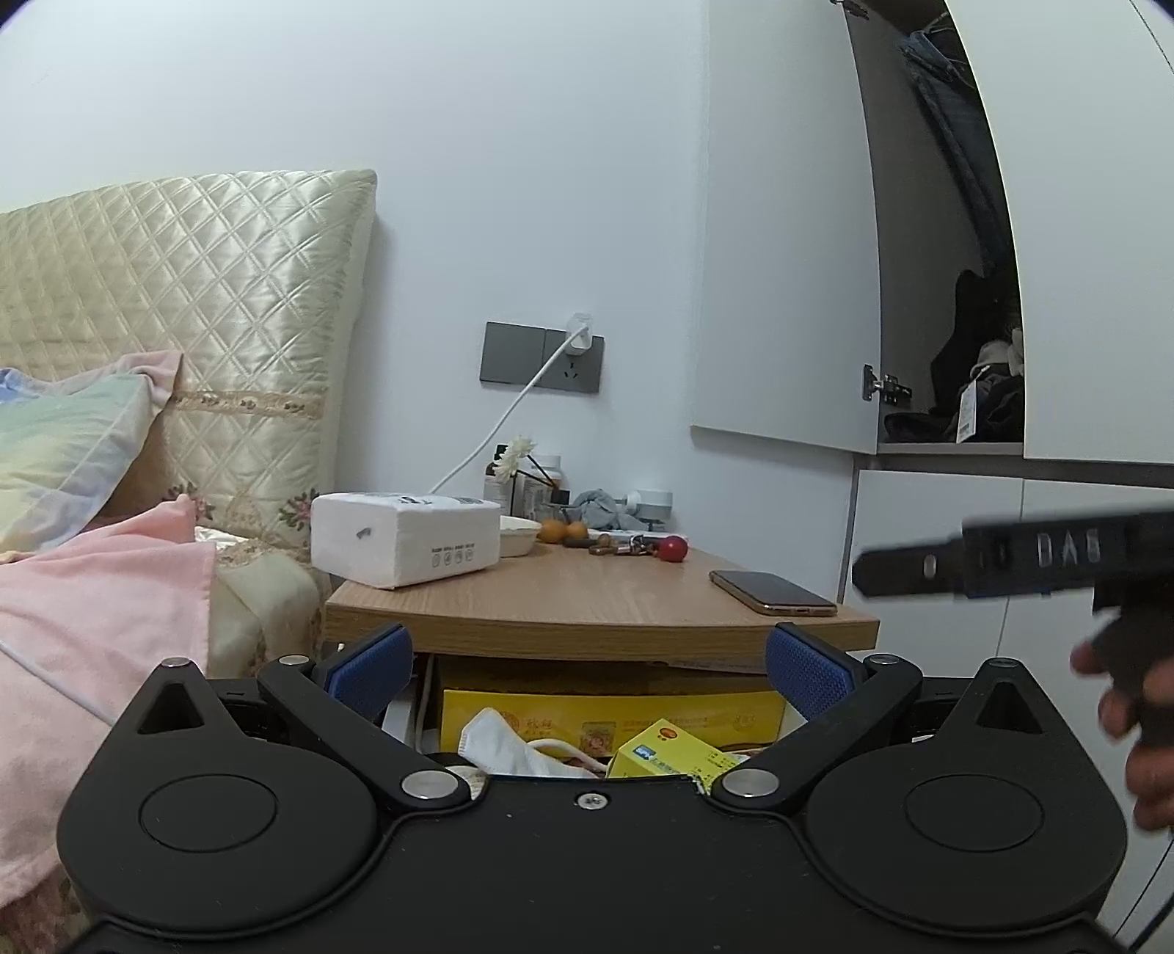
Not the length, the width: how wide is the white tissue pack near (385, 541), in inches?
2.4
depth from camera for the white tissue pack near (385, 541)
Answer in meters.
0.334
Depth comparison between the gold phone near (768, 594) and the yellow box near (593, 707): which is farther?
gold phone
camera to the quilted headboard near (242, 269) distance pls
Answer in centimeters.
53.4
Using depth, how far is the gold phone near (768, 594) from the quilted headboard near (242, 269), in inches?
27.0
